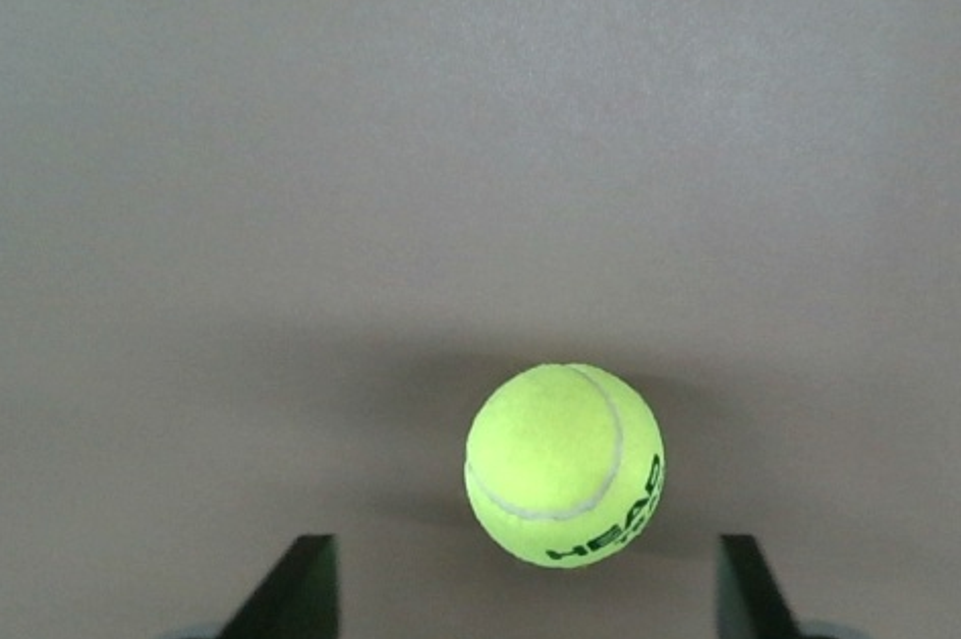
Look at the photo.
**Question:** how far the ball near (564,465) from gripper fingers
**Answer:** About 7.9 cm

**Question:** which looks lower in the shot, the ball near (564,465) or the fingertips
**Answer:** The fingertips

